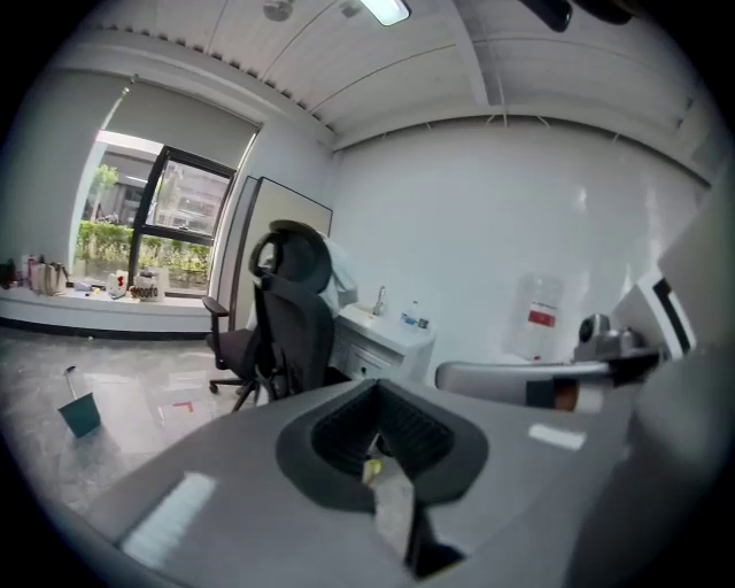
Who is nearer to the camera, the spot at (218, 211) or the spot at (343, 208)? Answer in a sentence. Comparing how far the spot at (218, 211) and the spot at (343, 208) are from the camera, the nearer is the spot at (218, 211).
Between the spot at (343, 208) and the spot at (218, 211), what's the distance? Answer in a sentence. Measured in 3D, the distance from the spot at (343, 208) to the spot at (218, 211) is 1168 mm.
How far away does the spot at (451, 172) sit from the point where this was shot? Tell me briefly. The scene depth at the spot at (451, 172) is 1071 mm.
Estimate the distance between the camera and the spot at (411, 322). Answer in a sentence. The camera is separated from the spot at (411, 322) by 1085 mm.
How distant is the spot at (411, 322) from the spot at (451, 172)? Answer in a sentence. From the spot at (451, 172) to the spot at (411, 322) it is 1143 mm.
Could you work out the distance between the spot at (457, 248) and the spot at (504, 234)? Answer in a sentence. The direct distance between the spot at (457, 248) and the spot at (504, 234) works out to 315 mm.
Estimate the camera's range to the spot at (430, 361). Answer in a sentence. From where the picture was taken, the spot at (430, 361) is about 1110 mm away.
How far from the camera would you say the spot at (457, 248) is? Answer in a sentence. The range from the camera to the spot at (457, 248) is 1059 mm.
